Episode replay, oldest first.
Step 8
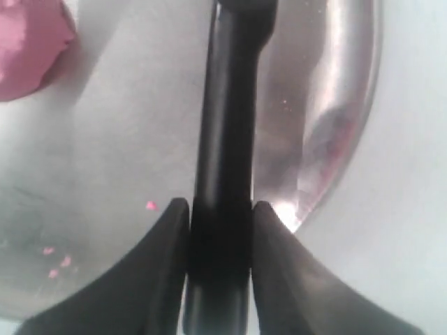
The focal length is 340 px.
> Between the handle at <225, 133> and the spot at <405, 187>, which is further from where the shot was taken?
The spot at <405, 187> is the more distant one.
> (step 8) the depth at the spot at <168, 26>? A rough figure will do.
Somewhere near 0.15 metres.
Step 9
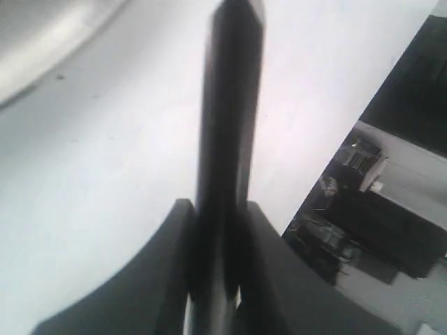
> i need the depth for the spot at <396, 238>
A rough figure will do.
Close to 2.58 metres.
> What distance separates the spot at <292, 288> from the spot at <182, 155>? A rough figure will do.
Just about 0.15 metres.
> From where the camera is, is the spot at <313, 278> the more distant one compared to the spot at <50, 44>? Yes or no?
no
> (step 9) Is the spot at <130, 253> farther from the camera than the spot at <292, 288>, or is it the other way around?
Farther: the spot at <130, 253>
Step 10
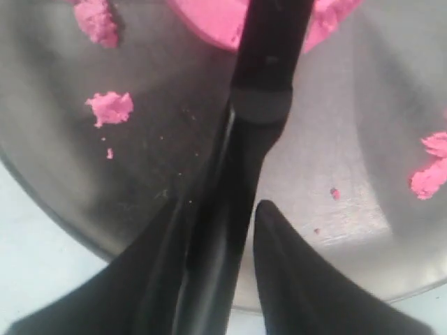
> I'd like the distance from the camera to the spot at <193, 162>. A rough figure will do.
0.13 metres or so.
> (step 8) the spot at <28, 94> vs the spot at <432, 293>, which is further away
The spot at <432, 293>.
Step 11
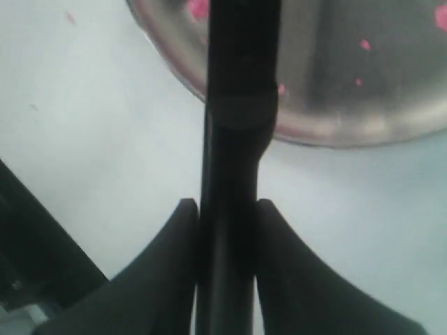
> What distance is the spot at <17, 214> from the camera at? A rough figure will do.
0.31 metres, roughly.
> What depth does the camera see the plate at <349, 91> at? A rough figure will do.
It's about 0.20 metres away.
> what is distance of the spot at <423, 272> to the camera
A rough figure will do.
Looks like 0.21 metres.
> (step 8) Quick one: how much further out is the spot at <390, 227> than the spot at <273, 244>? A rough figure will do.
Around 0.09 metres deeper.
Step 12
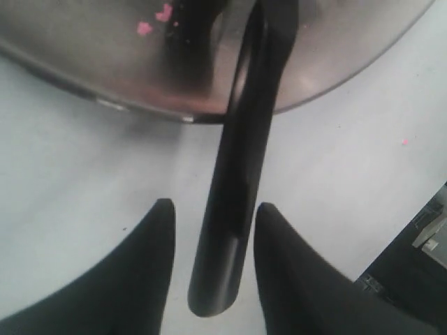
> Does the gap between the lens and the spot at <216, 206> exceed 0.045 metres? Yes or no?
yes
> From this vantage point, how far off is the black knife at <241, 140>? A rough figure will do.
Looks like 0.10 metres.
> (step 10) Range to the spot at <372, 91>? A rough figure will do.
Roughly 0.13 metres.
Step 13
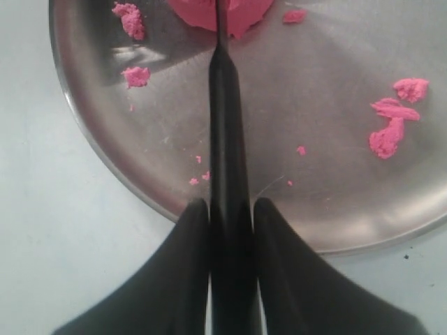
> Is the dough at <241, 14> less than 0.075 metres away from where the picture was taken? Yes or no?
no
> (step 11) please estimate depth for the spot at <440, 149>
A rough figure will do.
Depth: 0.19 metres.
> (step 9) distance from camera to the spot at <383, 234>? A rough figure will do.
2.63 metres from the camera.
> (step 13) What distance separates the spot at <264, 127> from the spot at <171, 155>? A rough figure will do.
Around 0.05 metres.
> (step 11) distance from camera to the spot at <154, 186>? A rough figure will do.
It's about 0.26 metres away.
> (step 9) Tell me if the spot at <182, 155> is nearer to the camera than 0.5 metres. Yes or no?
yes
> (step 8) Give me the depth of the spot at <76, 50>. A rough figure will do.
About 0.15 metres from the camera.
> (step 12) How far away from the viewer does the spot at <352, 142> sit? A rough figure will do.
Maybe 0.23 metres.
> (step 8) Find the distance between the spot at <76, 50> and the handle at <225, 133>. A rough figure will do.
It's about 0.08 metres.
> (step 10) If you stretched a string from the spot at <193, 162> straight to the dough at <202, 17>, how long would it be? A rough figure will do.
About 0.05 metres apart.
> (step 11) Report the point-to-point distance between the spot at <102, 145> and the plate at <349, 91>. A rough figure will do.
It comes to 0.18 metres.
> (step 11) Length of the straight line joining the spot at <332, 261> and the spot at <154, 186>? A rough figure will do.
My estimate is 0.14 metres.
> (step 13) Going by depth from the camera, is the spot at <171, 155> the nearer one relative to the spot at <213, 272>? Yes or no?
no
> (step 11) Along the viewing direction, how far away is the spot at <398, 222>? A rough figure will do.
Close to 0.21 metres.
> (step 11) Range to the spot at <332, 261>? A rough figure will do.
The spot at <332, 261> sits about 0.23 metres away.
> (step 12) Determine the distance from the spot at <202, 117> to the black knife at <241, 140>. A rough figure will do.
Looks like 0.02 metres.
